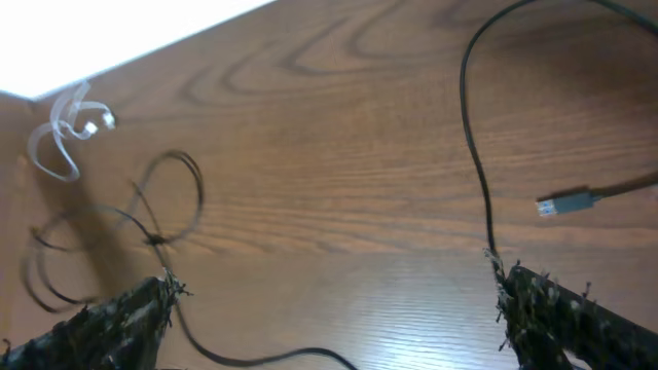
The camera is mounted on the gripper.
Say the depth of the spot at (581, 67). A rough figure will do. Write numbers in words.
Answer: twelve inches
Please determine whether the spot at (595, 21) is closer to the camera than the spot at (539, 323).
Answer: no
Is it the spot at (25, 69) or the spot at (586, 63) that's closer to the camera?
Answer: the spot at (586, 63)
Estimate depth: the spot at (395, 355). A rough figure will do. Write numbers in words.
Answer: thirteen inches
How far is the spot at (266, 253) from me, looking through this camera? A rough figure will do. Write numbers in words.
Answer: seventeen inches
